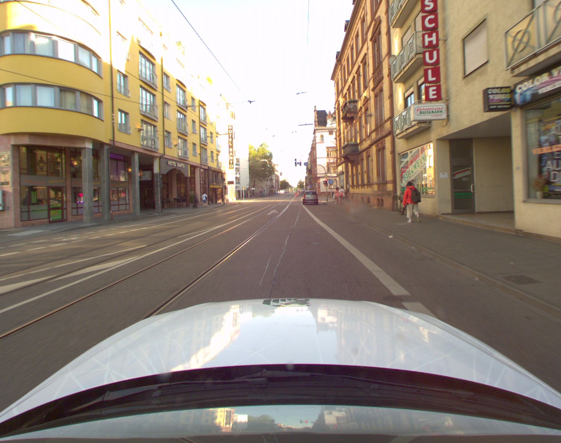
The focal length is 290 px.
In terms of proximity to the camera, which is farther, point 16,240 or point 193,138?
point 193,138

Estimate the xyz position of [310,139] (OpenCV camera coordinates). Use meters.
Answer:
(7.94, -21.87, 74.97)

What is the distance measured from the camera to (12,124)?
14.6 metres

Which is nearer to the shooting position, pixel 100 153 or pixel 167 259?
pixel 167 259

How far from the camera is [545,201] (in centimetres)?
661

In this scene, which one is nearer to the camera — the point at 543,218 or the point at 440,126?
the point at 543,218

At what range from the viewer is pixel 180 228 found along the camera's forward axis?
15.2 m

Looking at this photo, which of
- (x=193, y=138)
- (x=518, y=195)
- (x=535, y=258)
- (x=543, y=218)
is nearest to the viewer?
(x=535, y=258)

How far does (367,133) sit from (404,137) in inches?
289

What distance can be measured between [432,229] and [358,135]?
17.9m

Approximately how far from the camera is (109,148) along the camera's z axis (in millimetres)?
18578

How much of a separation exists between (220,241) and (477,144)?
10.8m

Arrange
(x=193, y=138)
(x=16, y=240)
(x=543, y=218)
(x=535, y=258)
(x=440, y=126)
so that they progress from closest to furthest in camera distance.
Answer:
(x=535, y=258) → (x=543, y=218) → (x=440, y=126) → (x=16, y=240) → (x=193, y=138)

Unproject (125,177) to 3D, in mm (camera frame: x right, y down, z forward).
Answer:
(-13743, -3944, 25352)

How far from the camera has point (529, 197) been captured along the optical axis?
23.4 ft

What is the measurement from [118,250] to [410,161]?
13523 millimetres

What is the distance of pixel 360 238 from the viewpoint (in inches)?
383

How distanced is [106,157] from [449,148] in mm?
19685

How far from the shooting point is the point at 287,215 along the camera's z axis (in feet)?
61.3

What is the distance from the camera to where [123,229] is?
55.5 feet

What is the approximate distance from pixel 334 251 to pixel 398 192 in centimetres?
1000

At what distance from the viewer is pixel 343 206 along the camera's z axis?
924 inches

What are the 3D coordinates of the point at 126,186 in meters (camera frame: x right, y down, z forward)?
(-13.64, -3.10, 25.30)
